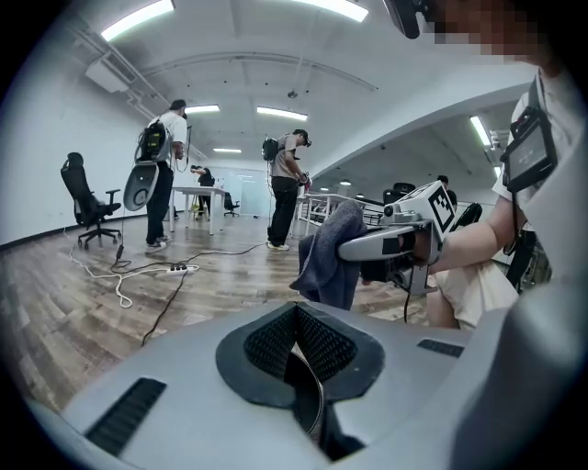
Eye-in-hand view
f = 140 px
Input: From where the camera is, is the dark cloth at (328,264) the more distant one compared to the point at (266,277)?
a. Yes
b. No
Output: b
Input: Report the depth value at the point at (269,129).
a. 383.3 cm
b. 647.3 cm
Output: a
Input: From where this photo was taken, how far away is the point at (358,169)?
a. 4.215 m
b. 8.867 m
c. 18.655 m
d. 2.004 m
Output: a
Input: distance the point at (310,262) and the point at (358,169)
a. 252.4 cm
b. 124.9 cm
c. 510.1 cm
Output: c
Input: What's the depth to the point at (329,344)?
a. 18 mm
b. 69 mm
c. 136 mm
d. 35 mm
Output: b
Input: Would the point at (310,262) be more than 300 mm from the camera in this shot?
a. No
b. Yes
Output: a
